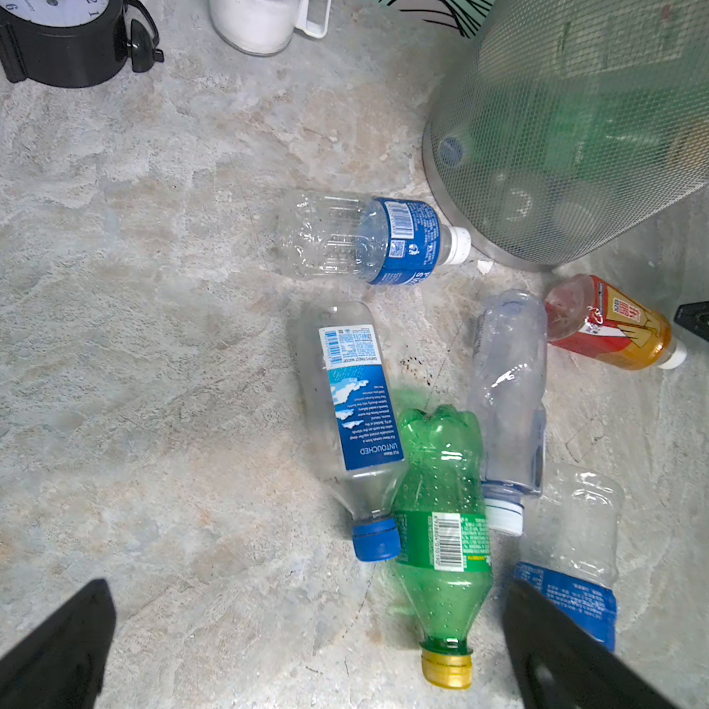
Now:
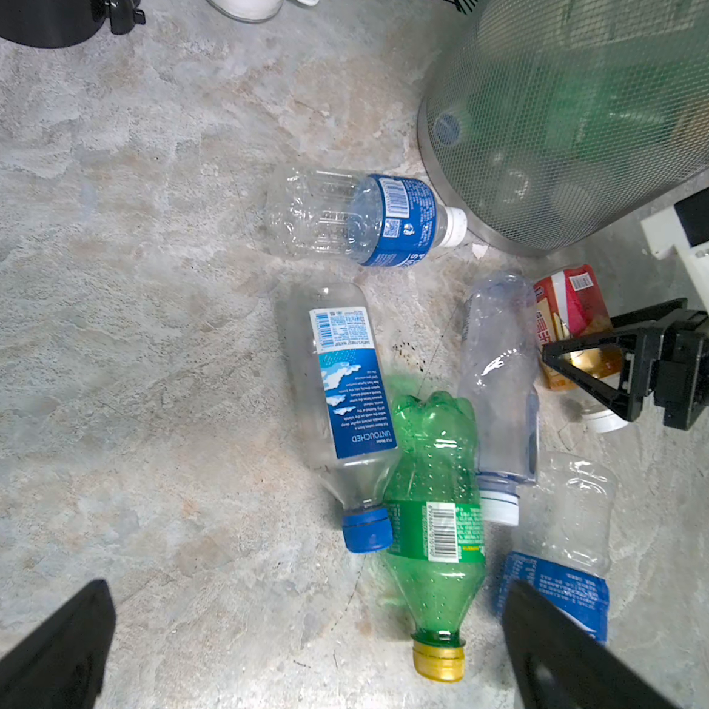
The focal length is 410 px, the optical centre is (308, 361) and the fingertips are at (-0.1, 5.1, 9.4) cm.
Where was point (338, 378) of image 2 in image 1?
[347, 393]
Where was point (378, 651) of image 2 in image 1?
[388, 659]
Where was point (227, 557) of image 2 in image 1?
[242, 565]
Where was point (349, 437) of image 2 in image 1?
[358, 450]
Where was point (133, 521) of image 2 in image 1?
[153, 530]
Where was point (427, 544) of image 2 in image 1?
[433, 553]
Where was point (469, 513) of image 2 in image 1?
[474, 523]
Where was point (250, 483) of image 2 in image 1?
[263, 494]
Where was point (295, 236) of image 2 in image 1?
[305, 258]
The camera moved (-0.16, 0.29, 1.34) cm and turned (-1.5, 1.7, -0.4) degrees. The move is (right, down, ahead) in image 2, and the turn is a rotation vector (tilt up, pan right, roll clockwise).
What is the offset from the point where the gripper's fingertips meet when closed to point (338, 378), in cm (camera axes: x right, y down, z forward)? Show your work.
Match in image 1: (347, 393)
Lens distortion: small
Corrected for the turn = (347, 393) rotated by (1.5, -1.7, 0.4) degrees = (335, 382)
Shift in y = 382 - 378 = 4 px, too small to triangulate
Depth ≈ 25.4 cm
Right of the camera = (x - centre x) · depth / focal length = (338 - 308) · 25.4 / 410 = 1.9 cm
Down from the camera = (y - centre y) · depth / focal length = (378 - 361) · 25.4 / 410 = 1.1 cm
Offset = (right, down, depth) - fingertips = (1.9, 1.1, 25.4) - (-0.1, 5.1, 9.4) = (2.0, -4.0, 16.0) cm
Between the fingers? no
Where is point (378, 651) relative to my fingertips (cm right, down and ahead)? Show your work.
Match in image 1: (388, 659)
Lens distortion: small
Corrected for the turn = (388, 659) rotated by (1.5, -1.7, 0.4) degrees = (372, 642)
Shift in y = 642 - 651 = -9 px, too small to triangulate
Depth ≈ 27.1 cm
Right of the camera ≈ 4.6 cm
Down from the camera ≈ 17.9 cm
Offset = (right, down, depth) - fingertips = (4.6, 17.9, 27.1) - (-0.1, 5.1, 9.4) = (4.7, 12.8, 17.7) cm
Between the fingers? no
